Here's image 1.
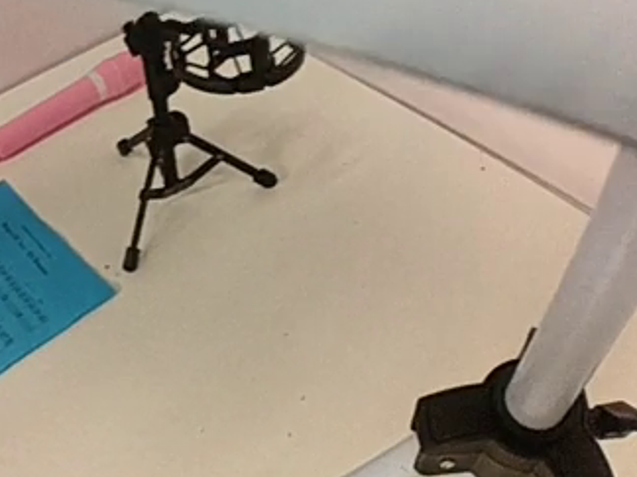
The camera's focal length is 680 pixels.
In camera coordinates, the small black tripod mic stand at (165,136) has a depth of 0.569 m.
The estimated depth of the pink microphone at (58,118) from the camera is 0.690 m.
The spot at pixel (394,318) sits 0.556 m from the camera.
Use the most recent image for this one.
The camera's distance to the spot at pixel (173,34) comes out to 0.480 m.
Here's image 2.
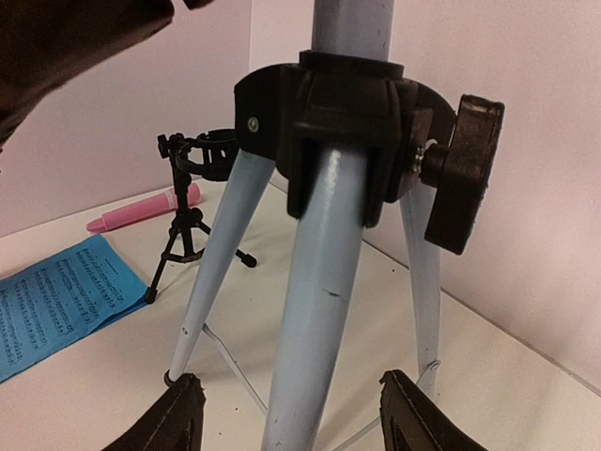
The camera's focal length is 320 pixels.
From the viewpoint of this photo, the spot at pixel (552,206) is 0.309 m away.
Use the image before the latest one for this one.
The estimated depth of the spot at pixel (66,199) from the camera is 0.632 m.
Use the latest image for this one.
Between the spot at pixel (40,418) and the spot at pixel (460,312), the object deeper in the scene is the spot at pixel (460,312).
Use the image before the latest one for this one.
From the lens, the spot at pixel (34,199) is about 0.629 m away.
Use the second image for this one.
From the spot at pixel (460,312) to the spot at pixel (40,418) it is 0.546 m.
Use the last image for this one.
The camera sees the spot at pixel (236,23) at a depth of 0.624 m.
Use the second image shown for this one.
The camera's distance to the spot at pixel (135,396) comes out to 0.277 m.
